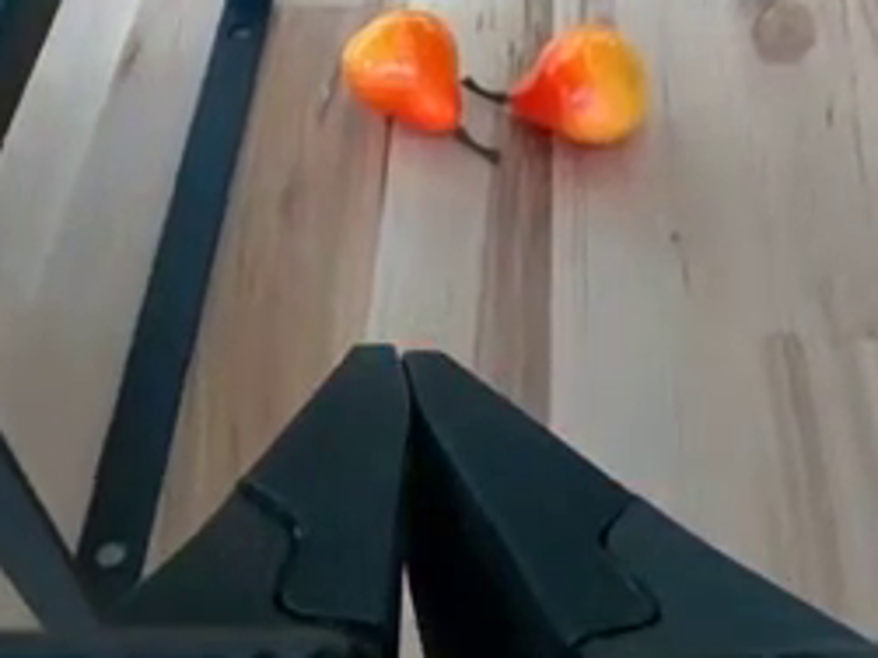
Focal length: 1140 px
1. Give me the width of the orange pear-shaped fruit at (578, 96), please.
approx. 3.1 centimetres
